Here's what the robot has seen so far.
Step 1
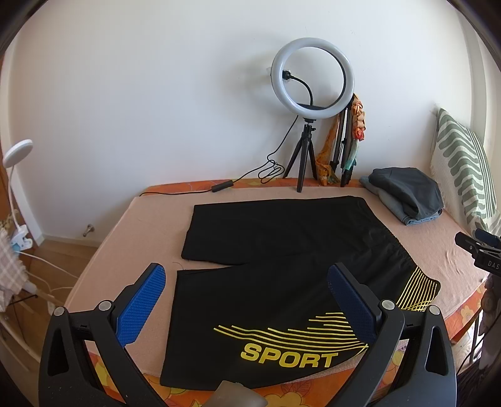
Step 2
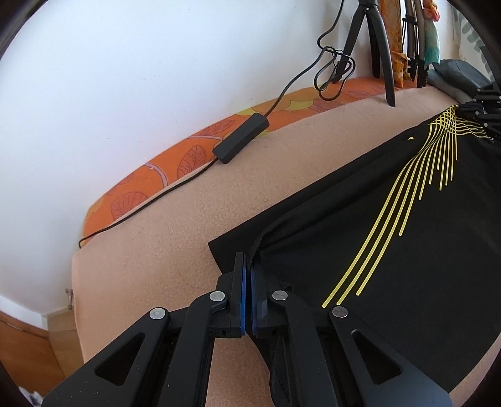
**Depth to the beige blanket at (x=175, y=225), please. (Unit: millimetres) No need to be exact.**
The camera is separated from the beige blanket at (x=175, y=225) by 175 mm.

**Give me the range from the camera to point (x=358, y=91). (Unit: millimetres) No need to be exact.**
From where the picture was taken, point (x=358, y=91) is about 228 mm away.

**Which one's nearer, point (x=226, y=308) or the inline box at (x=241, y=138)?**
In the depth comparison of point (x=226, y=308) and the inline box at (x=241, y=138), the closer one is point (x=226, y=308).

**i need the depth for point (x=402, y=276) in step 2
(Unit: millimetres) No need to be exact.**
The range from the camera to point (x=402, y=276) in step 2 is 93 mm.

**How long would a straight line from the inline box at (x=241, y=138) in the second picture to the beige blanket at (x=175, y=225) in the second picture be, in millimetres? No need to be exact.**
Straight-line distance, the inline box at (x=241, y=138) in the second picture to the beige blanket at (x=175, y=225) in the second picture: 111 mm.

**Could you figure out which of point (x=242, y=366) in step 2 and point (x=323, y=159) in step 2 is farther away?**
Of the two, point (x=242, y=366) in step 2 and point (x=323, y=159) in step 2, the farther is point (x=323, y=159) in step 2.

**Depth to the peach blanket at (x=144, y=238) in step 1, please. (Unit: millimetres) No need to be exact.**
The range from the camera to the peach blanket at (x=144, y=238) in step 1 is 399 mm.

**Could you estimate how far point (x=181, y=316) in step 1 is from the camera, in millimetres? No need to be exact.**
The estimated depth of point (x=181, y=316) in step 1 from the camera is 239 mm.

